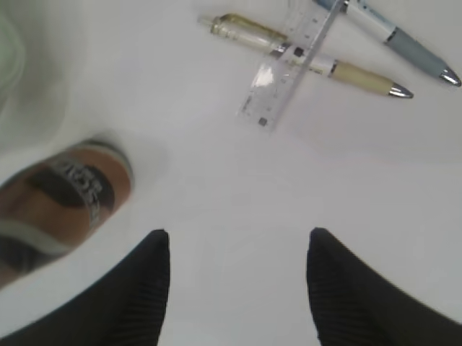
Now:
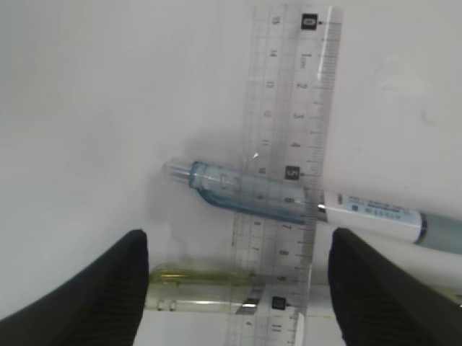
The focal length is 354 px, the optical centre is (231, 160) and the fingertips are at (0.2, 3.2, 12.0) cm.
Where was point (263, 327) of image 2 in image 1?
[285, 63]
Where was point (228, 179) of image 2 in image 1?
out of view
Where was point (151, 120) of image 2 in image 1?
out of view
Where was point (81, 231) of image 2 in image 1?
out of view
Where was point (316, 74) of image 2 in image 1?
out of view
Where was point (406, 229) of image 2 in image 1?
[382, 32]
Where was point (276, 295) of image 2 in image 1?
[299, 46]
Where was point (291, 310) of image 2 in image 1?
[303, 58]
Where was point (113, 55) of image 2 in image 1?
out of view
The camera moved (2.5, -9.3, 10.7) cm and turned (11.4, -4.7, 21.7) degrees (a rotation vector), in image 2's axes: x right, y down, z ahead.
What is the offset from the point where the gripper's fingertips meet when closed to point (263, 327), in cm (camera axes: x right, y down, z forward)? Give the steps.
Match in image 1: (285, 63)
Lens distortion: small
With the camera's turn undone = (285, 63) rotated by (-11.4, 4.7, -21.7) degrees = (286, 116)
Parallax in y = 116 - 327 = -211 px
Pixels from centre = 116 - 160 = -44 px
Depth = (focal length × move down - pixels from centre × move ahead) / parallax = (354 × (-9.3) - (-44) × 10.7) / (-211) = (-3292.2 - (-470.8)) / (-211) = -2821.4 / (-211) = 13.4 cm
Right of the camera = (x - centre x) × depth / focal length = (263 - 231) × 13.4 / 354 = 1.2 cm
Down from the camera = (y - centre y) × depth / focal length = (327 - 160) × 13.4 / 354 = 6.3 cm
Offset = (right, down, depth) - fingertips = (1.2, 6.3, 13.4) - (0.2, 3.2, 12.0) = (1.0, 3.1, 1.4) cm
Would the fingertips close on that exact spot? no
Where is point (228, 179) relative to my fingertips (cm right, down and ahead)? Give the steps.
Match in image 1: out of view, so can't triangulate
Depth ≈ 12.9 cm
Right of the camera = (x - centre x) × depth / focal length = (228 - 231) × 12.9 / 354 = -0.1 cm
Down from the camera = (y - centre y) × depth / focal length = (179 - 160) × 12.9 / 354 = 0.7 cm
Offset = (right, down, depth) - fingertips = (-0.1, 0.7, 12.9) - (0.2, 3.2, 12.0) = (-0.3, -2.5, 0.9) cm
Would the fingertips close on that exact spot? no
